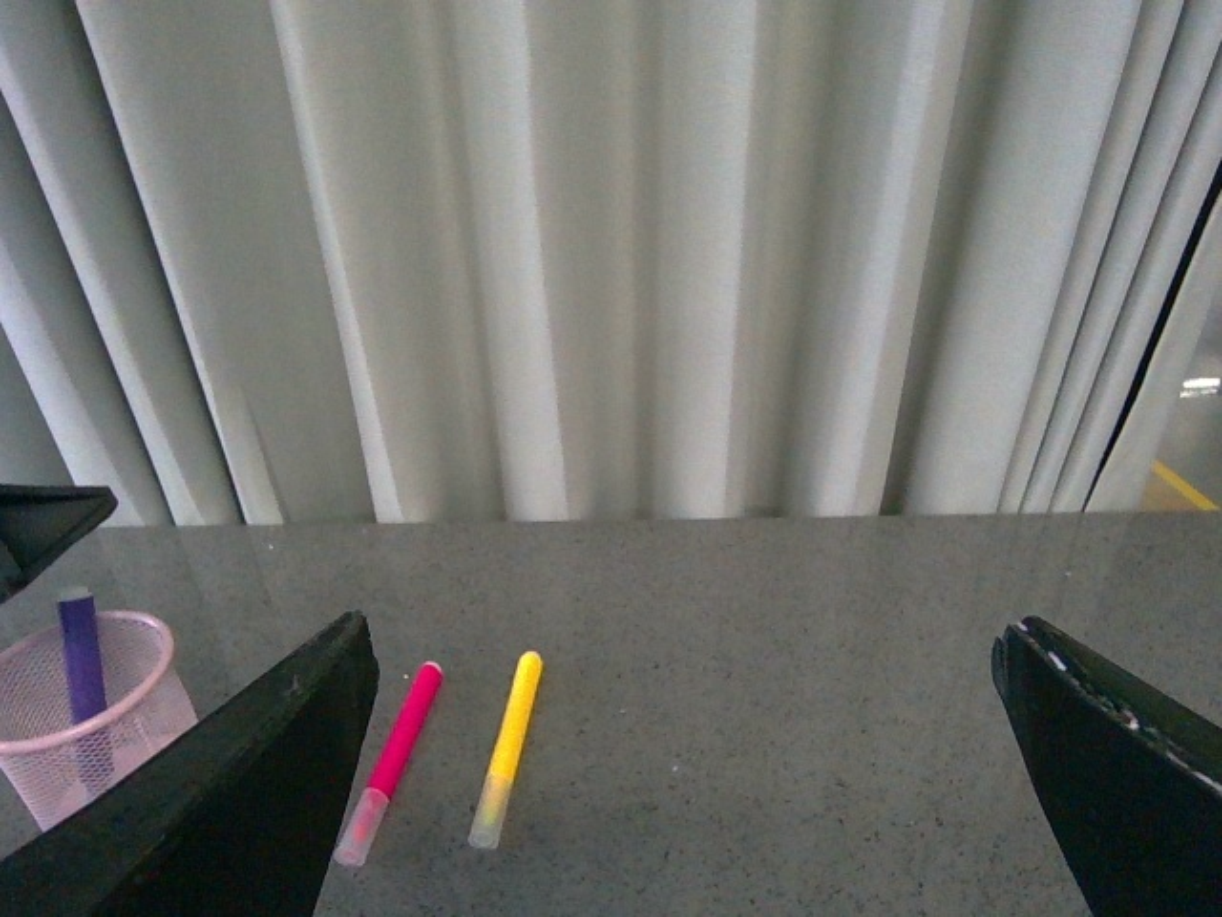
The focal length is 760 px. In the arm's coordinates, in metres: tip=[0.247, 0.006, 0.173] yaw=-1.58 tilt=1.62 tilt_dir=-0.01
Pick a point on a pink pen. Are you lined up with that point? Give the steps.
Pink pen: pixel (394, 751)
Spot straight below the gripper: below the picture
Error right in the picture ≈ -0.139 m
Error up in the picture ≈ 0.228 m
Picture right, in the arm's axes = (cos(yaw), sin(yaw)) = (cos(-1.58), sin(-1.58)) = (-0.009, -1.000)
Picture up, in the arm's axes = (-sin(yaw), cos(yaw)) = (1.000, -0.009)
Move = error right × picture right + error up × picture up = -0.139 × (-0.009, -1.000) + 0.228 × (1.000, -0.009) = (0.229, 0.137) m
New position = tip + move = (0.247, 0.006) + (0.229, 0.137) = (0.476, 0.143) m
Distance to move = √(0.229² + 0.137²) = 0.267 m
Lined up (within 0.02 m)? 0.267 ≥ 0.02, so no
